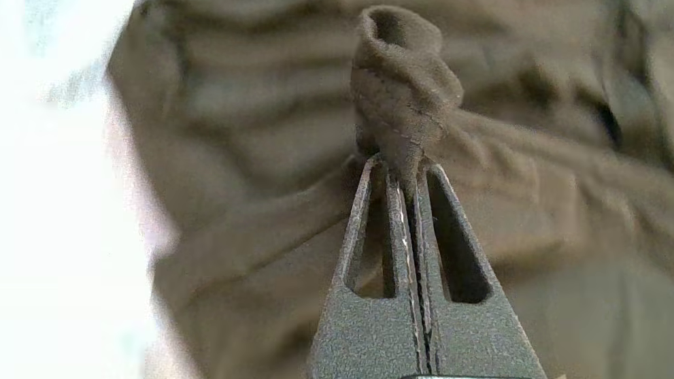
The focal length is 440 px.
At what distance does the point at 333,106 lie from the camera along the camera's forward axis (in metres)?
0.188

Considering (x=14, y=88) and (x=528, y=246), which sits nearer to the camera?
(x=14, y=88)

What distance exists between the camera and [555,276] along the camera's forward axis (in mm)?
222

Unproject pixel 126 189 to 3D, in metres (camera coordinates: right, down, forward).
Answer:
(-0.082, 0.000, 0.177)

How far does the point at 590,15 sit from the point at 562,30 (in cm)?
2.1

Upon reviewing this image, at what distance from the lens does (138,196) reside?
17.8 centimetres

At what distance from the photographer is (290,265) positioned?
17.2 cm

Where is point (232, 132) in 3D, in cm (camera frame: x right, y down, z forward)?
(-4.2, -2.3, 18.0)

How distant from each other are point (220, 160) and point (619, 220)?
0.682 ft

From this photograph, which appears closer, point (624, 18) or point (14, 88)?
point (14, 88)

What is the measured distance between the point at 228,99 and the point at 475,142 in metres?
0.111

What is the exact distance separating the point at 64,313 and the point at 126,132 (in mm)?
73

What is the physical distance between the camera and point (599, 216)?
227 millimetres

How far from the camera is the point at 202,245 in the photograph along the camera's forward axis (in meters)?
0.176

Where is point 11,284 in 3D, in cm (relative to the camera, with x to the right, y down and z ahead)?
(-11.9, 3.5, 16.8)

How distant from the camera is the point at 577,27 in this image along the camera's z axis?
221 millimetres

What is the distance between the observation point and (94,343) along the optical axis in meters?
0.178

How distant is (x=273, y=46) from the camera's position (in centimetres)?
18.2

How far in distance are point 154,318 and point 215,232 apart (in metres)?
0.045

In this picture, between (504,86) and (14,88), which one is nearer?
(14,88)

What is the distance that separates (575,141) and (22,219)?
9.77 inches
